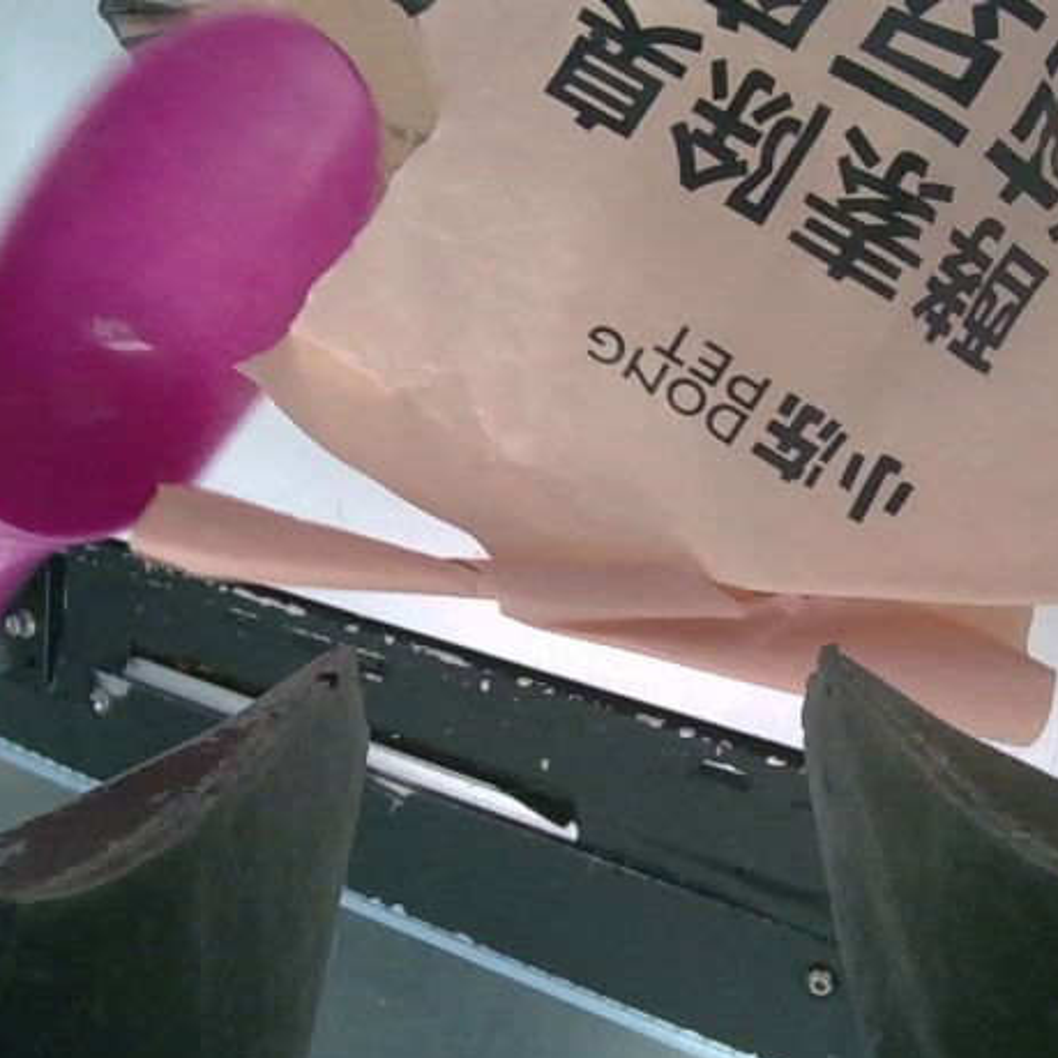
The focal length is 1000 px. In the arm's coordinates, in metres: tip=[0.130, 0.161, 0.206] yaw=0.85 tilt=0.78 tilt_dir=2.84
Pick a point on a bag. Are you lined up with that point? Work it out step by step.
Bag: at (787, 328)
Where the gripper would land, going straight down: (661, 609)
Offset right in the image ≈ 0.020 m
Offset up in the image ≈ 0.050 m
Image right, in the arm's axes = (cos(yaw), sin(yaw)) = (cos(0.85), sin(0.85)) = (0.660, 0.751)
Image up, in the arm's axes = (-sin(yaw), cos(yaw)) = (-0.751, 0.660)
Move = offset right * image right + offset up * image up = 0.020 * (0.660, 0.751) + 0.050 * (-0.751, 0.660) = (-0.024, 0.048) m
Goal = tip + move = (0.130, 0.161) + (-0.024, 0.048) = (0.106, 0.209) m
Length of the move = sqrt((-0.024)^2 + 0.048^2) = 0.054 m
Lined up (within 0.02 m)? 0.054 >= 0.02, so no
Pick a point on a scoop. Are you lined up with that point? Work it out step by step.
Scoop: at (197, 206)
Where the gripper would land, going straight down: (661, 609)
Offset right in the image ≈ -0.092 m
Offset up in the image ≈ 0.075 m
Image right, in the arm's axes = (cos(yaw), sin(yaw)) = (cos(0.85), sin(0.85)) = (0.660, 0.751)
Image up, in the arm's axes = (-sin(yaw), cos(yaw)) = (-0.751, 0.660)
Move = offset right * image right + offset up * image up = -0.092 * (0.660, 0.751) + 0.075 * (-0.751, 0.660) = (-0.117, -0.020) m
Goal = tip + move = (0.130, 0.161) + (-0.117, -0.020) = (0.013, 0.141) m
Length of the move = sqrt((-0.117)^2 + (-0.020)^2) = 0.119 m
Lined up (within 0.02 m)? 0.119 >= 0.02, so no
